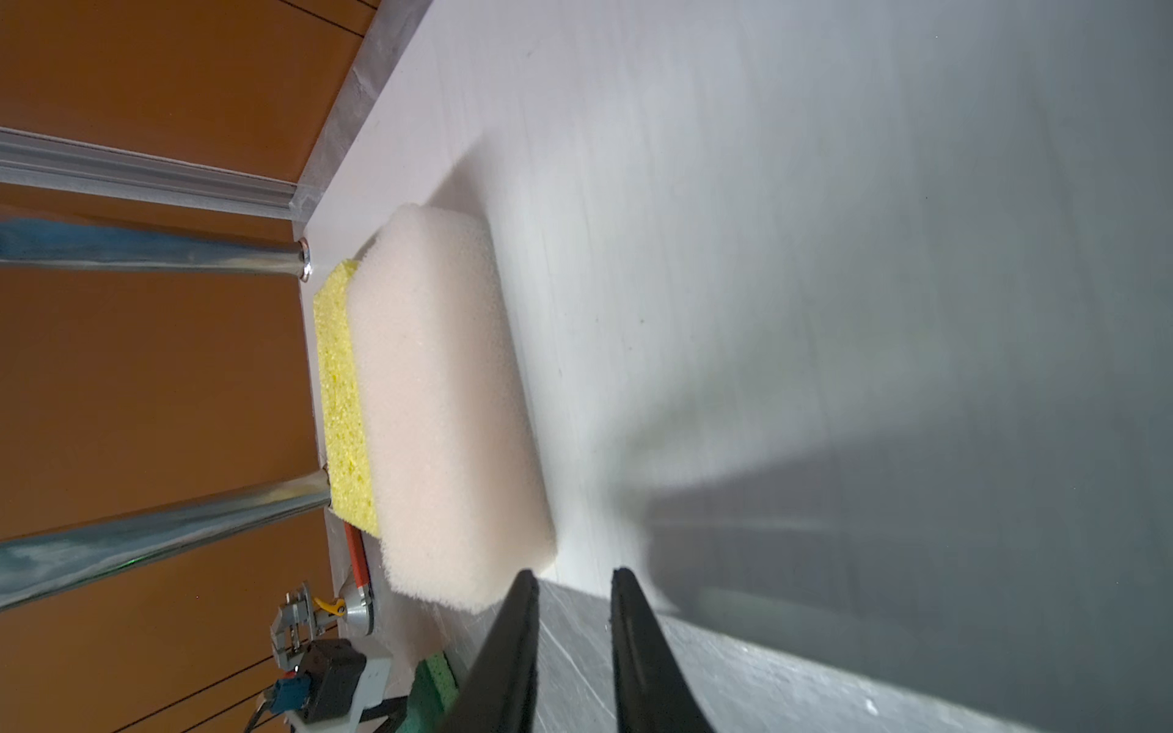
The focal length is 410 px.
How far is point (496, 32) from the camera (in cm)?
13.2
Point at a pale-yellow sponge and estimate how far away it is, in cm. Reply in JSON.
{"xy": [348, 462], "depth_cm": 21.8}
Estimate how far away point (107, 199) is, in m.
0.53
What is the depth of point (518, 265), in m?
0.13
